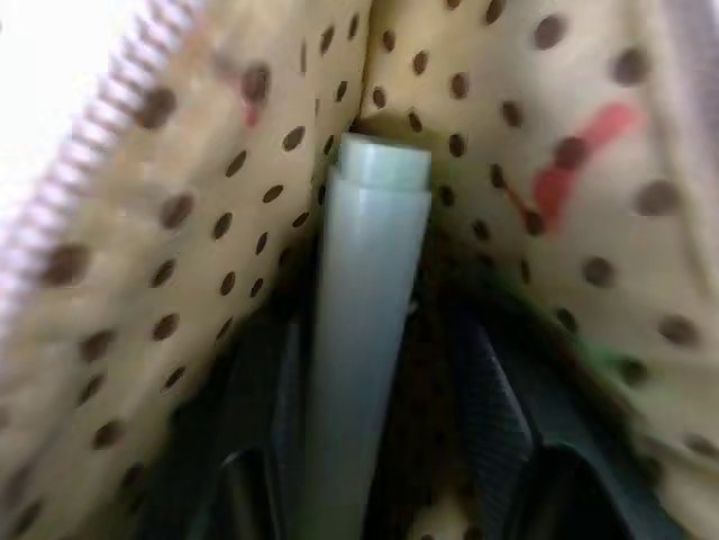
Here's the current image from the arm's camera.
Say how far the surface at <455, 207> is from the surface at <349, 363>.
0.034 m
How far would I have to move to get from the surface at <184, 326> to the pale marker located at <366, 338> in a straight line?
0.031 m
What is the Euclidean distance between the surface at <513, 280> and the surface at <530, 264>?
0.006 m
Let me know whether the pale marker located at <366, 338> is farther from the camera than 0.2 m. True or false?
false
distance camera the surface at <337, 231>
0.074 m
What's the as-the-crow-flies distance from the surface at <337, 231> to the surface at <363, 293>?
0.011 m
